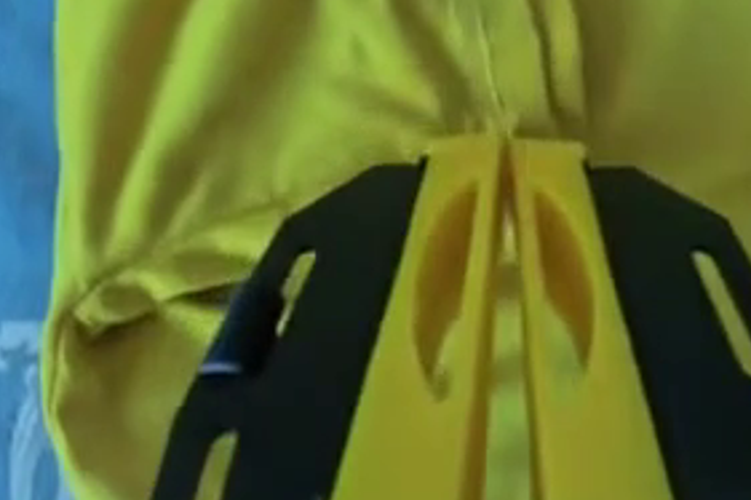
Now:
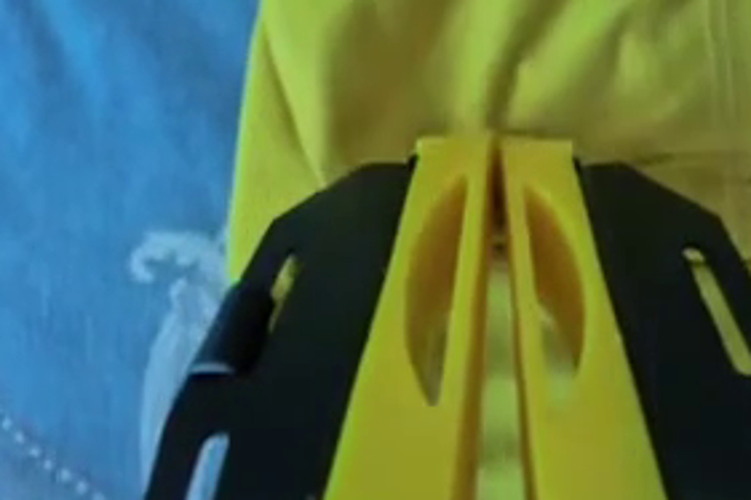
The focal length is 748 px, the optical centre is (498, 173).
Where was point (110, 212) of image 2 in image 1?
out of view
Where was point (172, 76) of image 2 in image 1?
[12, 172]
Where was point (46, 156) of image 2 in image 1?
out of view
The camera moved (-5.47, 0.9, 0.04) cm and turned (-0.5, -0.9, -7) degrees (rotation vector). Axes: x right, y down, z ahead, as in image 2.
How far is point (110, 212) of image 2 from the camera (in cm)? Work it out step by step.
Match in image 1: out of view, so can't triangulate
Depth by eye ≈ 20.4 cm
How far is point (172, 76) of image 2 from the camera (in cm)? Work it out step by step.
Match in image 1: (12, 172)
Lens distortion: too large to triangulate
Depth by eye ≈ 22.2 cm
